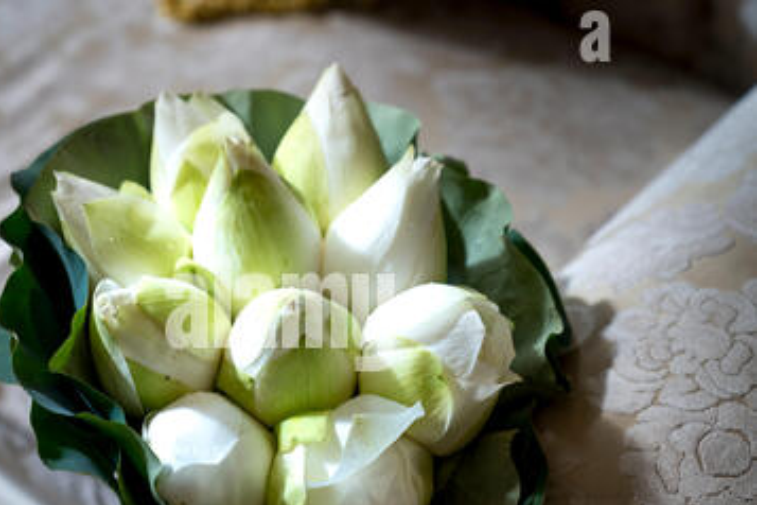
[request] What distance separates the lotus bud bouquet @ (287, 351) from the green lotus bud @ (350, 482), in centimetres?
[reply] 5.4 centimetres
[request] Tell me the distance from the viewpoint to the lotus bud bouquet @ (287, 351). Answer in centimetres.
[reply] 46.7 centimetres
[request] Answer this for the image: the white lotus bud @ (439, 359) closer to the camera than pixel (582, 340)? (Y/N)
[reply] Y
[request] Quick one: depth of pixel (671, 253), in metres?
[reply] 0.559 metres
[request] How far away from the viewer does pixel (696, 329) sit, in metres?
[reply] 0.531 metres
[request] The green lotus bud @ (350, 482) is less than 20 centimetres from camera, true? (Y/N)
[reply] N
